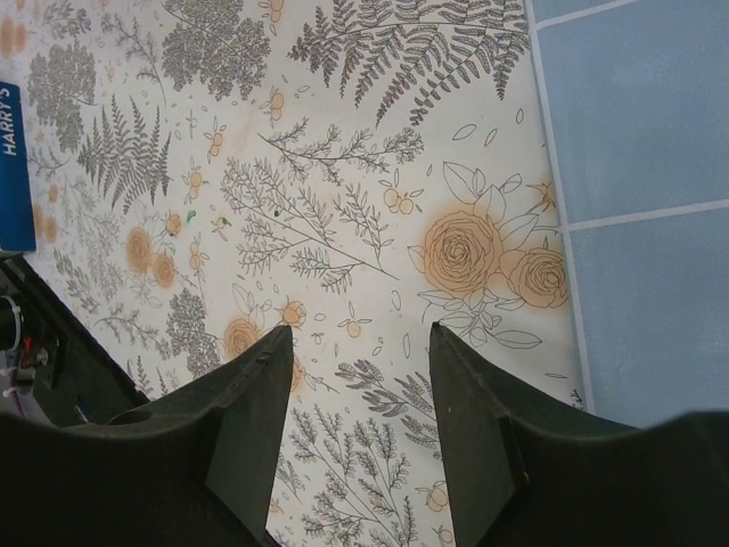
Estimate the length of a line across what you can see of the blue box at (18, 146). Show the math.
Actual span ≈ 18.6 cm
Endpoints: (18, 88), (18, 252)
Span in pixels = 252 - 88 = 164 px
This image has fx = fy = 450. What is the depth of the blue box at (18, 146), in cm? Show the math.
Depth = focal length × actual span / span in pixels = 450 × 18.6 / 164 = 51.0 cm
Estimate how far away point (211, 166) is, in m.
0.320
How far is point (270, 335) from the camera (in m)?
0.132
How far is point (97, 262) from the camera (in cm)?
42.2
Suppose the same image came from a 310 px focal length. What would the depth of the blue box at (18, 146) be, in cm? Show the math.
Depth = focal length × actual span / span in pixels = 310 × 18.6 / 164 = 35.2 cm
